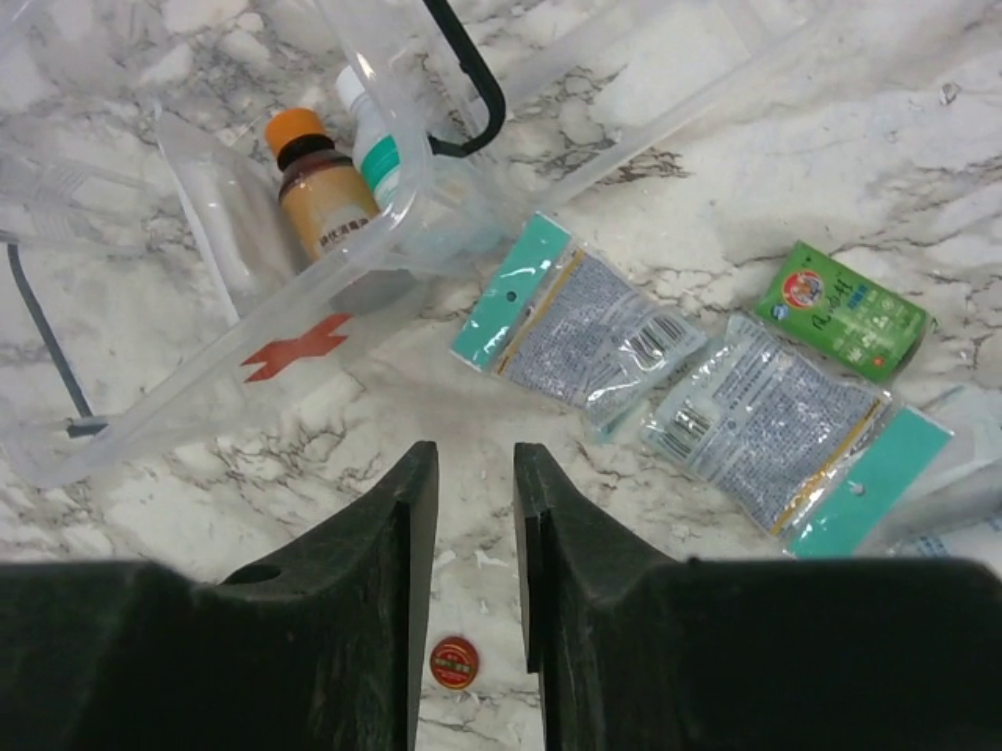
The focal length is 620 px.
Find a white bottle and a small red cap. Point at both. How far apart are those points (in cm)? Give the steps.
White bottle: at (378, 157), depth: about 27.0 cm
Small red cap: at (454, 664), depth: about 32.1 cm
Offset in the image plane: about 24.8 cm
Depth offset = 32.1 - 27.0 = 5.1 cm
Total distance = sqrt(offset in the image plane^2 + depth offset^2) = sqrt(24.8^2 + 5.1^2) = 25.3 cm
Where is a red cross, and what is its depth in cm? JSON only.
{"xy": [318, 343], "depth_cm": 28.0}
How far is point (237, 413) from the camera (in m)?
0.360
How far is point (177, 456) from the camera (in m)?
0.376
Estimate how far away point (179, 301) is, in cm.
36.7
